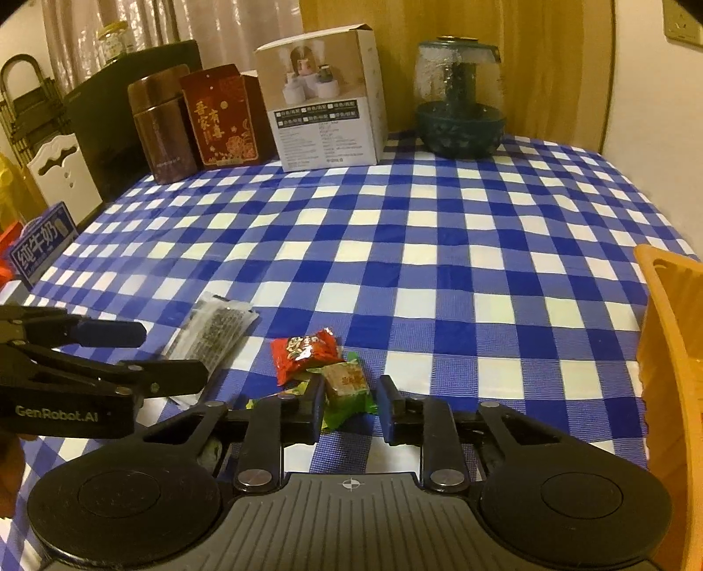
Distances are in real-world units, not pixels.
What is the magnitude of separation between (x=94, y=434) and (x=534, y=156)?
542 millimetres

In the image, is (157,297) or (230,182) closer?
(157,297)

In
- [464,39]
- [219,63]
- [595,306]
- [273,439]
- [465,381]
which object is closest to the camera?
[273,439]

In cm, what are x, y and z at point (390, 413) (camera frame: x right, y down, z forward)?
(1.2, 3.3, 9.6)

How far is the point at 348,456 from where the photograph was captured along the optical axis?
0.153m

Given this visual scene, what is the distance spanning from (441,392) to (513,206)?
0.229m

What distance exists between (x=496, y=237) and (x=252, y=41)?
4.526 feet

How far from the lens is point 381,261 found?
0.845ft

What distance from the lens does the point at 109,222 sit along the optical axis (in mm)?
406

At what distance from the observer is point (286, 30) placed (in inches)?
38.34

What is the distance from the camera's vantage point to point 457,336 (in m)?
0.197

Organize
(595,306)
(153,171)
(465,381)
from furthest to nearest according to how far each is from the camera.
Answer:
(153,171) → (595,306) → (465,381)

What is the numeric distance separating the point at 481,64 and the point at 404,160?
0.167 metres

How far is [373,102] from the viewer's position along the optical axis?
1.178 ft

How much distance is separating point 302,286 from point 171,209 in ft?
0.911

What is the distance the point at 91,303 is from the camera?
270 mm

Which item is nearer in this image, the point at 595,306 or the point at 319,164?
the point at 595,306

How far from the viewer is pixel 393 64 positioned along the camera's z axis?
398 millimetres

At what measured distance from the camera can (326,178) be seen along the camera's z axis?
381 millimetres

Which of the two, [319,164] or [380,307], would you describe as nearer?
[380,307]

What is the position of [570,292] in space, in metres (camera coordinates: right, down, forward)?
(0.167, -0.009, 0.209)

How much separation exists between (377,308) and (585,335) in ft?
0.487

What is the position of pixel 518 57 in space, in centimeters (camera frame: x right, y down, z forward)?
(25.7, -37.6, 34.5)
